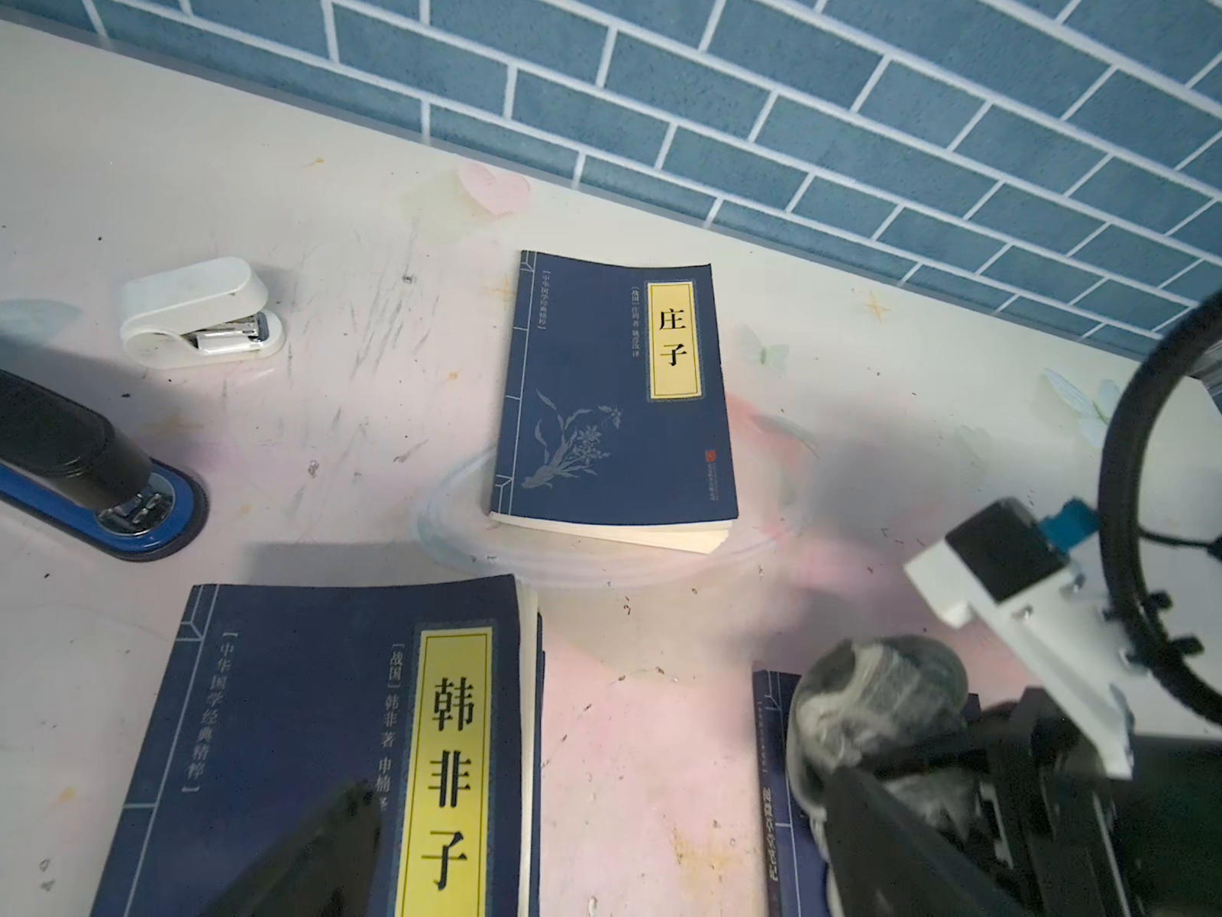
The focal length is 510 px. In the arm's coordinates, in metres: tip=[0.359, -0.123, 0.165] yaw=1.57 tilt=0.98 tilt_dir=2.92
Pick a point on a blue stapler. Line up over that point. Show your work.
Blue stapler: at (35, 453)
Where the gripper would land: (524, 777)
Gap right in the image ≈ -0.171 m
Gap up in the image ≈ 0.094 m
Image right, in the arm's axes = (cos(yaw), sin(yaw)) = (cos(1.57), sin(1.57)) = (0.001, 1.000)
Image up, in the arm's axes = (-sin(yaw), cos(yaw)) = (-1.000, 0.001)
Move = gap right · image right + gap up · image up = -0.171 · (0.001, 1.000) + 0.094 · (-1.000, 0.001) = (-0.094, -0.171) m
Goal = tip + move = (0.359, -0.123) + (-0.094, -0.171) = (0.265, -0.294) m
Distance to move = √((-0.094)² + (-0.171)²) = 0.195 m
Already lined up (within 0.02 m)? 0.195 ≥ 0.02, so no
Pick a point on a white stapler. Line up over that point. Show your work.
White stapler: at (198, 313)
Where the gripper would land: (524, 777)
Gap right in the image ≈ -0.157 m
Gap up in the image ≈ 0.180 m
Image right, in the arm's axes = (cos(yaw), sin(yaw)) = (cos(1.57), sin(1.57)) = (0.001, 1.000)
Image up, in the arm's axes = (-sin(yaw), cos(yaw)) = (-1.000, 0.001)
Move = gap right · image right + gap up · image up = -0.157 · (0.001, 1.000) + 0.180 · (-1.000, 0.001) = (-0.180, -0.157) m
Goal = tip + move = (0.359, -0.123) + (-0.180, -0.157) = (0.179, -0.280) m
Distance to move = √((-0.180)² + (-0.157)²) = 0.239 m
Already lined up (within 0.02 m)? 0.239 ≥ 0.02, so no
